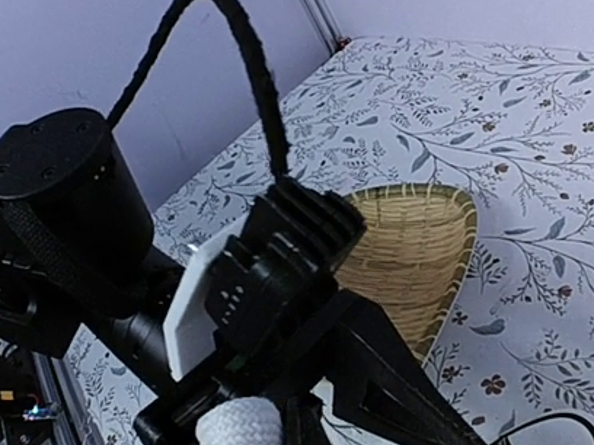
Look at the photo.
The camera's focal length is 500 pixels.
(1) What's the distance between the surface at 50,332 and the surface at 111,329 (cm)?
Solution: 4.2 cm
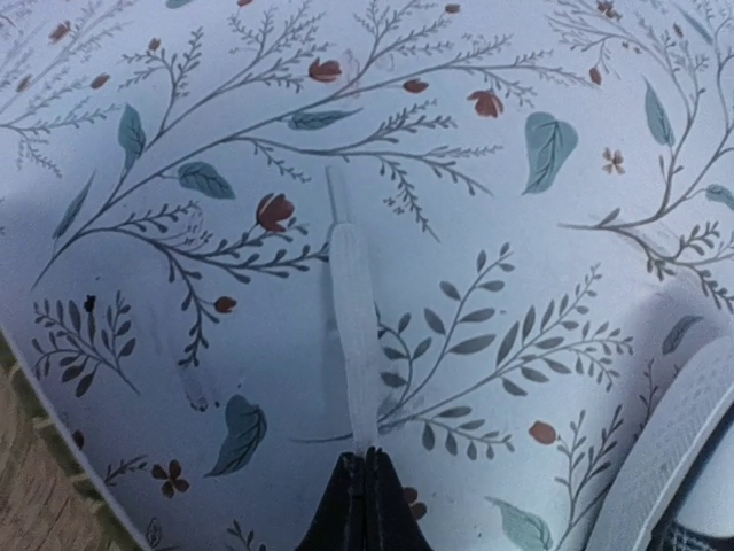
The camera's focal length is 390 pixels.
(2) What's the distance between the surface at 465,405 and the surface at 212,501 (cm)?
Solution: 7.9 cm
